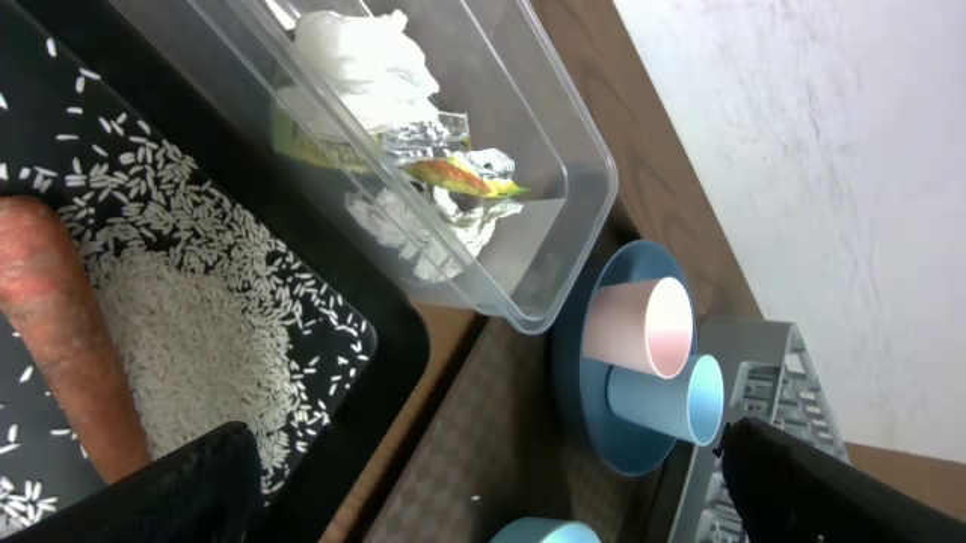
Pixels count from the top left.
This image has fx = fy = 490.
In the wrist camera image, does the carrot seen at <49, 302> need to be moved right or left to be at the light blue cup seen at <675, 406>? Right
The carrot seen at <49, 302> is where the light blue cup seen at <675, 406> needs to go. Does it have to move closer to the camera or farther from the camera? Closer
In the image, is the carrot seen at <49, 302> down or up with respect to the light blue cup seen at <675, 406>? Up
